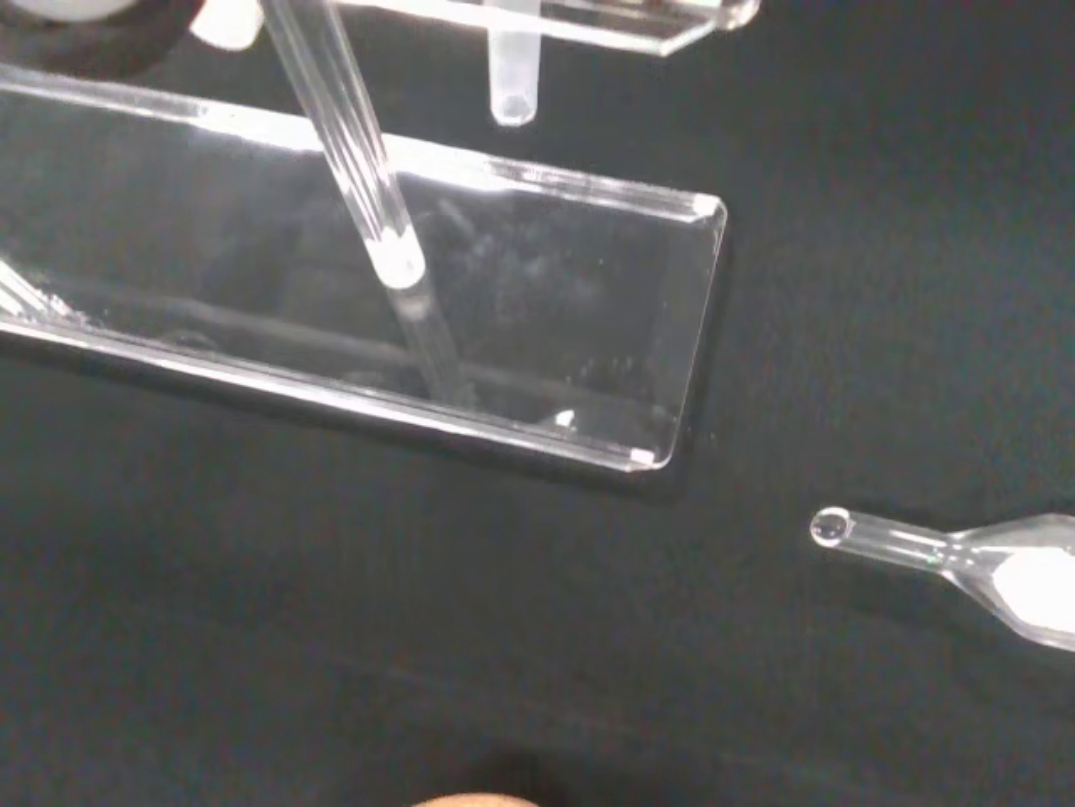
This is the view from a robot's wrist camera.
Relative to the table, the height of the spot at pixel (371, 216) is 4.8 cm.
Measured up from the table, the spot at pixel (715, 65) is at 0.0 cm.
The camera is 30.2 cm above the table.
